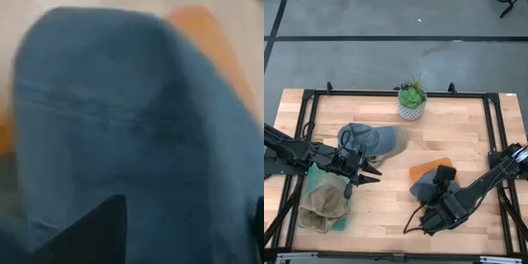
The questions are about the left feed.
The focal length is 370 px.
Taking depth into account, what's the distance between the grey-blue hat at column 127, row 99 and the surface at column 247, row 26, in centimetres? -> 22.8 centimetres
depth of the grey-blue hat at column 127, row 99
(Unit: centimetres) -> 13.2 centimetres
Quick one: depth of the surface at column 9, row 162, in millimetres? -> 236 millimetres
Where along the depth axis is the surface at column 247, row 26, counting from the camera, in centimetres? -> 31.9 centimetres
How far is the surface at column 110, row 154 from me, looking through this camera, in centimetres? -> 14.1 centimetres
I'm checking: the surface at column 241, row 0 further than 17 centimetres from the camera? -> Yes
